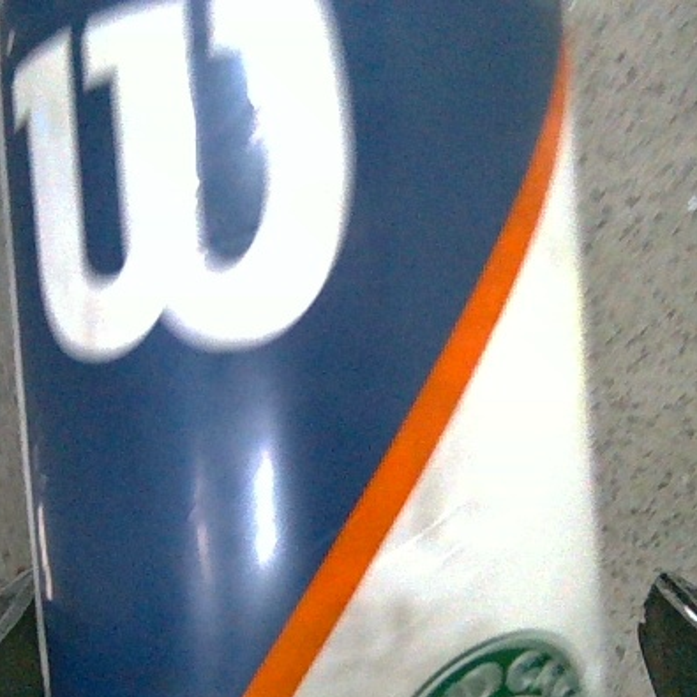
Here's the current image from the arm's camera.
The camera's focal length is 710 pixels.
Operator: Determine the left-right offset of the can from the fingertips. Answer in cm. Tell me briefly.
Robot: About 0.7 cm to the left.
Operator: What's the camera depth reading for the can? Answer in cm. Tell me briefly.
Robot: 6.5 cm from the camera.
